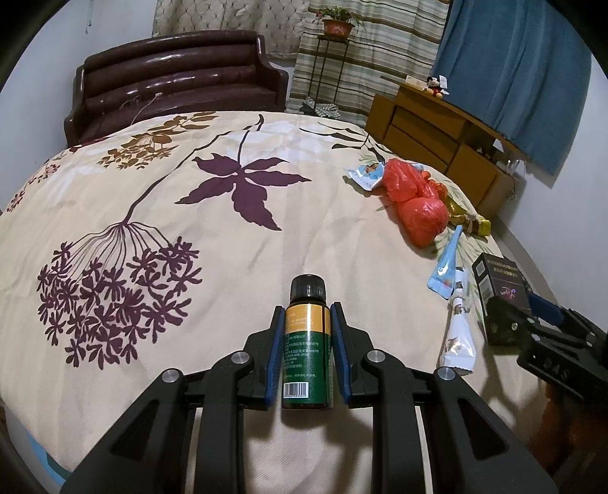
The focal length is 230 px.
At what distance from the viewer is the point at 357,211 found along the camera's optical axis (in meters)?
0.214

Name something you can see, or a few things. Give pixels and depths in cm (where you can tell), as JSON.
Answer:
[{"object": "floral table cloth", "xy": [171, 213], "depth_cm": 17.0}, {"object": "plant stand", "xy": [333, 38]}]

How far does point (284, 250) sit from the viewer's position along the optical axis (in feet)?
0.548

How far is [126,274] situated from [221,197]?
107 millimetres

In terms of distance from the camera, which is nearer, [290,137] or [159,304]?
[159,304]

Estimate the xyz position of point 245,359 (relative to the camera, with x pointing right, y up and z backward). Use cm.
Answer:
(-2.2, -3.7, -7.5)

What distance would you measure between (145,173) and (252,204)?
0.144m

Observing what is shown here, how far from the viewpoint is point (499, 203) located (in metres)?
1.209

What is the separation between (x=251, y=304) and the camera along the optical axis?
0.442ft

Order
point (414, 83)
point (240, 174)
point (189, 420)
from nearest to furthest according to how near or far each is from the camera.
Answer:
point (189, 420) → point (240, 174) → point (414, 83)

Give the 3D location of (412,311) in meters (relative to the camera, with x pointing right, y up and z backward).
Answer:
(0.075, -0.040, -0.152)

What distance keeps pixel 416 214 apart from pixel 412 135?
1.717 metres

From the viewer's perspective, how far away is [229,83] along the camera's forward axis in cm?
166.4

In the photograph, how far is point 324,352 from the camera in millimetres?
98

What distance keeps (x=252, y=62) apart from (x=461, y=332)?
8.648 ft

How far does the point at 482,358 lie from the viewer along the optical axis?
0.130m

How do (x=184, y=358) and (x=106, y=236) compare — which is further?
(x=106, y=236)

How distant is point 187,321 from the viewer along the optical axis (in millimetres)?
118
